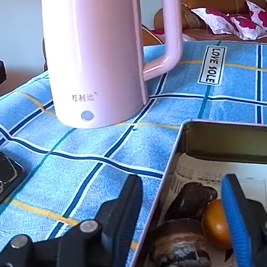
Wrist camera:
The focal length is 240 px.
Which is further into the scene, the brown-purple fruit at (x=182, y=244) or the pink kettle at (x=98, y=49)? Looks like the pink kettle.
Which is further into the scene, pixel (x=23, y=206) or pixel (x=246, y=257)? Looks like pixel (x=23, y=206).
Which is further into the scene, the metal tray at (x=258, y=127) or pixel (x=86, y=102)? Looks like pixel (x=86, y=102).
